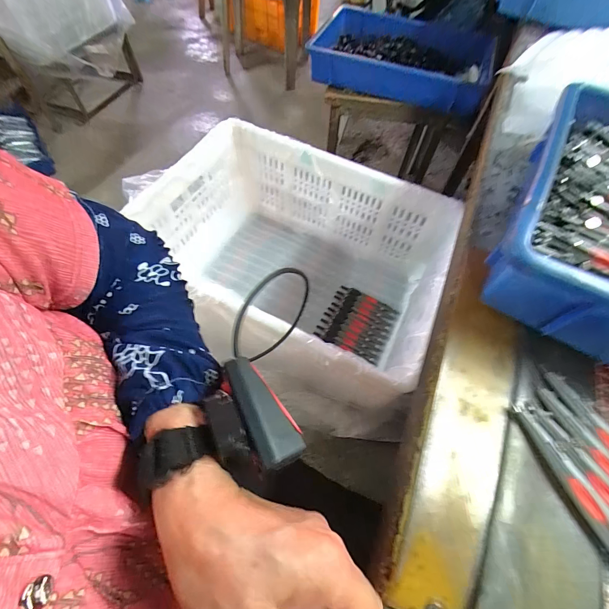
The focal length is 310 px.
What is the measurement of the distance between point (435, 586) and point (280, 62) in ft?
5.534

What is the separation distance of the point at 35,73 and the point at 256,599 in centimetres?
177.1

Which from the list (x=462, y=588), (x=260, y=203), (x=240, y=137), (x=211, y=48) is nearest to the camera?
(x=462, y=588)

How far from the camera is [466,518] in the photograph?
0.191 metres

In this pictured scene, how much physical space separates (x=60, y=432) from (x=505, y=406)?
0.277 metres

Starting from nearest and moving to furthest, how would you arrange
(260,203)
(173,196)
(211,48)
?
(173,196) → (260,203) → (211,48)

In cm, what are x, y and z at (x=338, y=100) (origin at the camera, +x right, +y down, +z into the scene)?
(8.2, -49.2, 74.0)

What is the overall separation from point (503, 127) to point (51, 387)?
51.7 centimetres

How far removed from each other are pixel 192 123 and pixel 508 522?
1.596 metres

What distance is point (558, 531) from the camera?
0.632ft

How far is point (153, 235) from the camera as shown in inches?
10.64

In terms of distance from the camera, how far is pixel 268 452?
16.7 centimetres

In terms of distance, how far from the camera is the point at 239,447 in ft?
0.547

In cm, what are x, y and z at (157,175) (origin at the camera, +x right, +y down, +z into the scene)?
(-23.3, -20.5, 48.6)

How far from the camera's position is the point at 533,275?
0.209 metres

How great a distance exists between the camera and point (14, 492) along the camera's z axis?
0.422 ft

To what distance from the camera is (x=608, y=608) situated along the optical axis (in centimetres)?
17.5

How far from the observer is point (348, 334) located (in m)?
0.590

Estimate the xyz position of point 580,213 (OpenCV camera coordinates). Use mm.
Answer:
(233, -77, 259)

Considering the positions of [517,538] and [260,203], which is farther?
[260,203]

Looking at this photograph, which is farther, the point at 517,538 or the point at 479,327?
the point at 479,327

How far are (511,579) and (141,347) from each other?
262 mm

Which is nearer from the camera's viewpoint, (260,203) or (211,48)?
(260,203)
